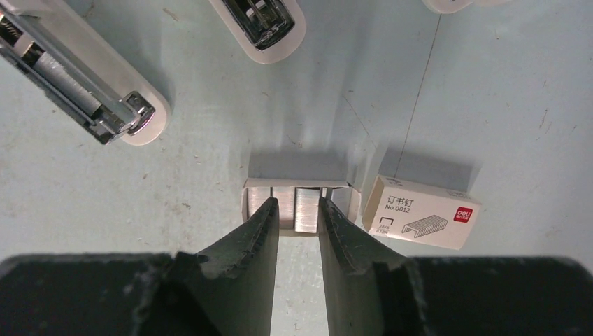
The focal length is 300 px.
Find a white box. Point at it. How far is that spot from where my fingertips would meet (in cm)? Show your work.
Where the fingertips would meet: pixel (297, 204), depth ≈ 14.9 cm
White box: pixel (423, 213), depth ≈ 15.6 cm
Ahead = object depth - fingertip depth = 15.6 - 14.9 = 0.7 cm
Right of the fingertips ≈ 6.5 cm
Down from the fingertips ≈ 0.6 cm
Total distance = √(ahead² + right² + down²) = √(0.7² + 6.5² + 0.6²) = 6.6 cm
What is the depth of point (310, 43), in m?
0.14
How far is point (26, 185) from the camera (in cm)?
16.7
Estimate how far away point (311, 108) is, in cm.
15.0
